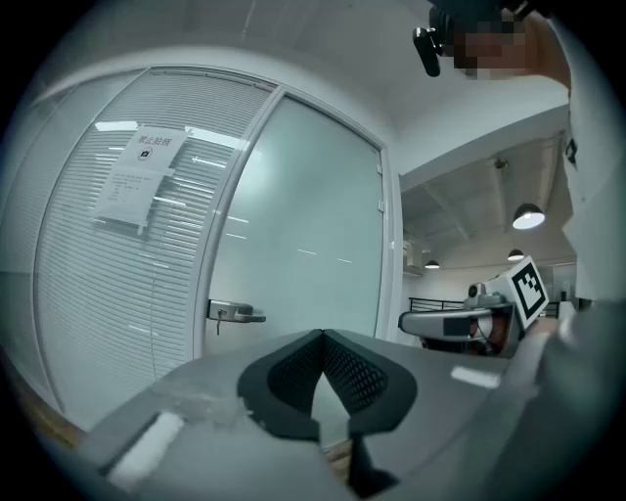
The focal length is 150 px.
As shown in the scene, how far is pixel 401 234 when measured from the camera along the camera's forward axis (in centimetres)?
91.1

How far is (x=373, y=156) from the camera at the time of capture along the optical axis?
974 mm

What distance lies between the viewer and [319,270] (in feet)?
2.243

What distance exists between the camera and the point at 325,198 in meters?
0.736

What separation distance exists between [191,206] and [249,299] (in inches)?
16.23

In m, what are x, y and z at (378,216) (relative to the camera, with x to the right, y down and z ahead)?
(0.408, -0.231, 0.906)

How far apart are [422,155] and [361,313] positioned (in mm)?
1215

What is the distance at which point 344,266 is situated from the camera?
0.751 metres

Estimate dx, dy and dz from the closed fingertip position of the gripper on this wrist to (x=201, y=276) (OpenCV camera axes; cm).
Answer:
(-39.3, 2.9, 31.7)

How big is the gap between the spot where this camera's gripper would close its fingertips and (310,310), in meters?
0.575

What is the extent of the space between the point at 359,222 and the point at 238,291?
70.8cm

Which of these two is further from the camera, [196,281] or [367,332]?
[367,332]

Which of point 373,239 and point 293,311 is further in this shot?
point 373,239

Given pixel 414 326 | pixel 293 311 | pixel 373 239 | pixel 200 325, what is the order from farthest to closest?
pixel 373 239
pixel 293 311
pixel 200 325
pixel 414 326

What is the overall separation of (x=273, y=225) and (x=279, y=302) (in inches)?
12.78

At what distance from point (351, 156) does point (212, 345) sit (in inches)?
49.30

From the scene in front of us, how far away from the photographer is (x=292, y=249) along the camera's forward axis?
2.080ft

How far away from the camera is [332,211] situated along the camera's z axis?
0.747m

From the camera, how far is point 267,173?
603mm

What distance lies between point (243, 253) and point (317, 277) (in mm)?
339

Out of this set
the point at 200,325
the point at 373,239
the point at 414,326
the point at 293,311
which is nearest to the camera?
the point at 414,326

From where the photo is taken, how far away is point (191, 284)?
1.322ft

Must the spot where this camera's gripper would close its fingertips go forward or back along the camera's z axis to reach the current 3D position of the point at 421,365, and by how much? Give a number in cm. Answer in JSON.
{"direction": "back", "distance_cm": 6.8}

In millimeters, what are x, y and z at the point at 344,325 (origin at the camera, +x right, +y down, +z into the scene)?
(153, 382, 715)

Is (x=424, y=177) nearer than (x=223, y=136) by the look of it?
No

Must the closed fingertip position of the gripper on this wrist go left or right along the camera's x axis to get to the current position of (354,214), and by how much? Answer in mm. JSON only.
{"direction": "right", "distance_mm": 216}

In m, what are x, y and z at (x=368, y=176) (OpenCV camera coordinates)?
(0.360, -0.515, 0.910)
